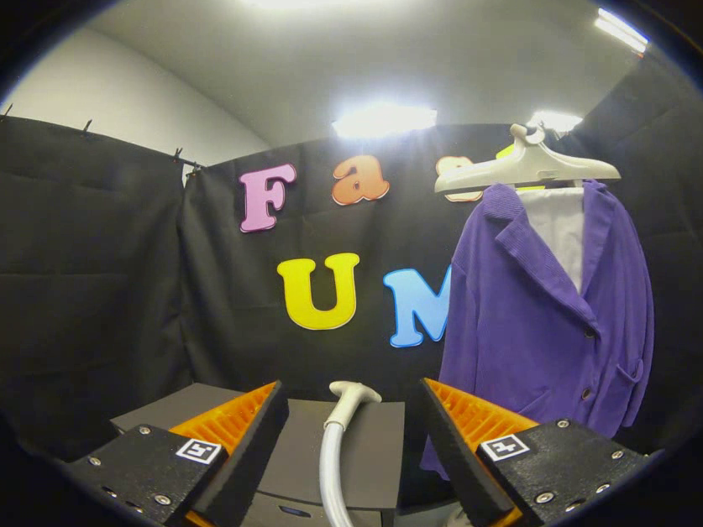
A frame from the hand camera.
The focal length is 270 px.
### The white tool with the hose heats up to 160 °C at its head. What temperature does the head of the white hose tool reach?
It reaches 160 °C.

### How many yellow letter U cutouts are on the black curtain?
Just one

### Depth reading at the grey box at (350,449)? Reply in plain English.
Relative to the camera, the grey box at (350,449) sits at a depth of 326 mm.

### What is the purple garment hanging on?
A white hanger

### Find the depth of the jacket at (544,315). Reply in plain English.
Seen from the camera, the jacket at (544,315) lies at a depth of 311 mm.

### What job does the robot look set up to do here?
It looks set up to steam a hanging jacket.

### Say which is nearer to the lens: the spot at (427,80) or the steamer at (351,397). Reply in plain English.
For the spot at (427,80) versus the steamer at (351,397), closer to the camera is the steamer at (351,397).

